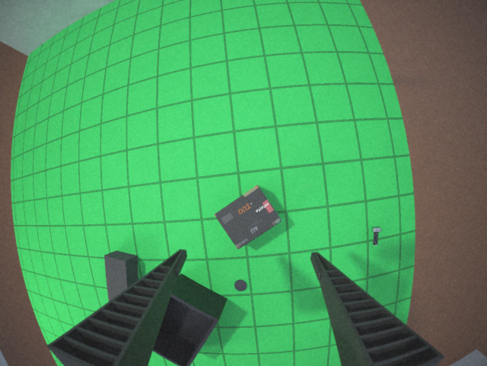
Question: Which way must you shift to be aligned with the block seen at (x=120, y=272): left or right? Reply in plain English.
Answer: In the photo, the block seen at (x=120, y=272) is found to the left of the gripper.

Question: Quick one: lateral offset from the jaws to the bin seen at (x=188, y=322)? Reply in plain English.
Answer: In the left-right direction, the bin seen at (x=188, y=322) is displaced from the claw by 0.10 metres to the left.

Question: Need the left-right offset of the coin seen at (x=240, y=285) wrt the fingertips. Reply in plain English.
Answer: Laterally, the coin seen at (x=240, y=285) lies away from the gripper tips by 0.01 metres to the left.

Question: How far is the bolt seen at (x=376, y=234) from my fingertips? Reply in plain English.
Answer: The bolt seen at (x=376, y=234) is located 0.22 metres from the end effector's fingertips.

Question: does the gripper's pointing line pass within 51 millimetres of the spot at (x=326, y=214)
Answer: no

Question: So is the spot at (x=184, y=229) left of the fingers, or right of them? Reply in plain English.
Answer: To grasp the spot at (x=184, y=229), the jaws have to slide left.

